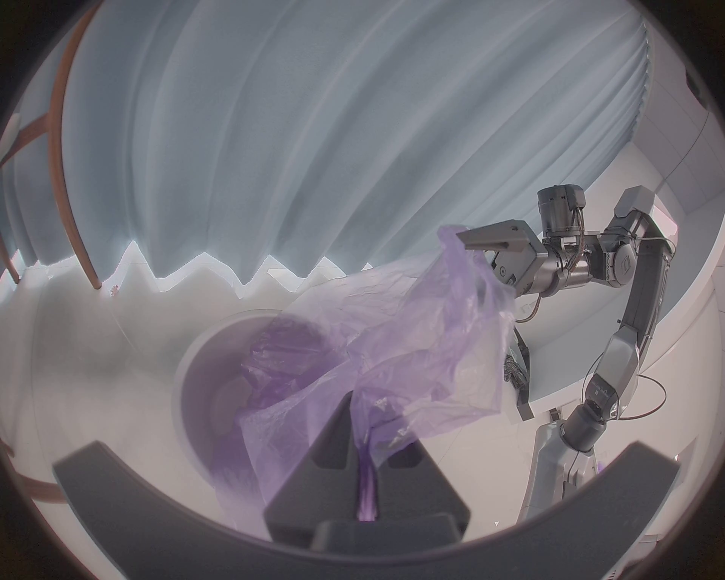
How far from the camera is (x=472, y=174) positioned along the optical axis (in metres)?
0.534

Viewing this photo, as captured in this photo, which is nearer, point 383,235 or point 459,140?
point 459,140

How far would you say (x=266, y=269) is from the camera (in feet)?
1.837

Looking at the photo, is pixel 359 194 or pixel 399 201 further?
pixel 399 201

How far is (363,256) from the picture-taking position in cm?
62.8

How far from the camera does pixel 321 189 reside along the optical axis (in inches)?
15.55

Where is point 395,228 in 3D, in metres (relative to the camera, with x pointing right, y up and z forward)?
(0.098, 0.184, 0.556)

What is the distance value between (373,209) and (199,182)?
1.388 ft

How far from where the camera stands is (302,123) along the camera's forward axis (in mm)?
216

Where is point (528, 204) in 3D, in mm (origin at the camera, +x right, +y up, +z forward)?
(962, 501, 863)

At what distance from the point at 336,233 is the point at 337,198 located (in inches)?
3.68

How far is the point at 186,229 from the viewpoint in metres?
0.315

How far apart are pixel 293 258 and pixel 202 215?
0.253 meters

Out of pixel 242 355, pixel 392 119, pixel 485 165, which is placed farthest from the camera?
pixel 485 165

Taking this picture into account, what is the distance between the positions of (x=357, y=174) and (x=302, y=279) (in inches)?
13.21

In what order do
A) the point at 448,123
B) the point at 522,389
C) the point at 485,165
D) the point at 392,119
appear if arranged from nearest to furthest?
the point at 392,119 → the point at 448,123 → the point at 485,165 → the point at 522,389

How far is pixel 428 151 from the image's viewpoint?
1.365 ft

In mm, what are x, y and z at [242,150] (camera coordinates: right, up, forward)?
(-197, 230, 245)

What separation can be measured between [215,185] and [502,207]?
1.103 metres

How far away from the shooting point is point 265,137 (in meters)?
0.231

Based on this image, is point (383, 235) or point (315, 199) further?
point (383, 235)

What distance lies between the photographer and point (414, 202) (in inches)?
19.89

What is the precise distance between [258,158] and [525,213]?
4.631 ft
